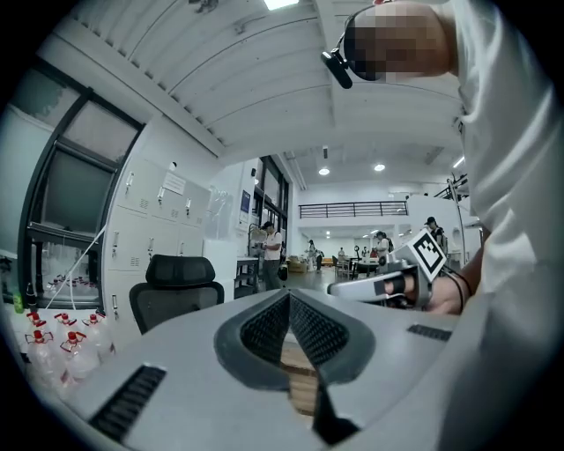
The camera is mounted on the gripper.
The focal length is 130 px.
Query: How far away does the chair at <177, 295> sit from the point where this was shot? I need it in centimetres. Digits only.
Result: 55.2
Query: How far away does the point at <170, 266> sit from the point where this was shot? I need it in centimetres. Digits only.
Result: 54.7
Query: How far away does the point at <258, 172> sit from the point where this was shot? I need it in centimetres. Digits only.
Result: 419.3
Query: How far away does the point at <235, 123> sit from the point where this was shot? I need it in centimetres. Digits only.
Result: 158.0
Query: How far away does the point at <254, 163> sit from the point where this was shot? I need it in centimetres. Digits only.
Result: 316.6
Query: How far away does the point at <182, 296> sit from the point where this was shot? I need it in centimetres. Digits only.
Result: 57.4
